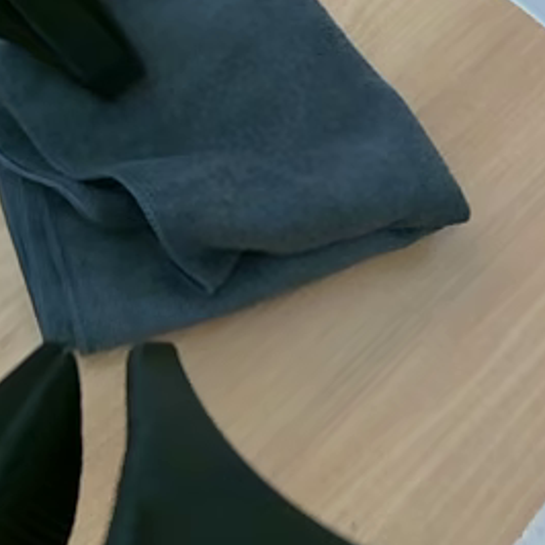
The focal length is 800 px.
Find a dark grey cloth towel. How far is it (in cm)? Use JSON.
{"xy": [261, 164], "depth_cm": 34.6}
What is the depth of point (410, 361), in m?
0.346
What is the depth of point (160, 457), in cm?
8.0
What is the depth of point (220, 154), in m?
0.349
